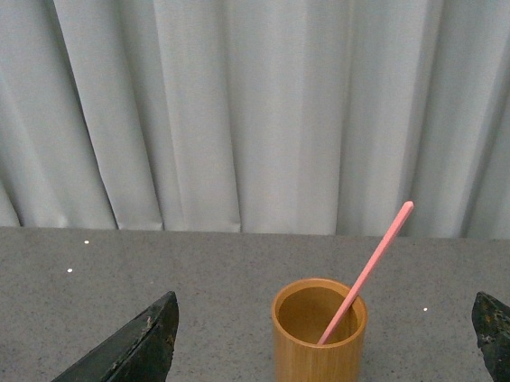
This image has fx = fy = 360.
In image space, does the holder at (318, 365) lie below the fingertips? Yes
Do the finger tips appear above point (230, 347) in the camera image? Yes
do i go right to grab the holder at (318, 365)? Yes
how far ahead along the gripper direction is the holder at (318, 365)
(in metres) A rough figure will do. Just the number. 0.11
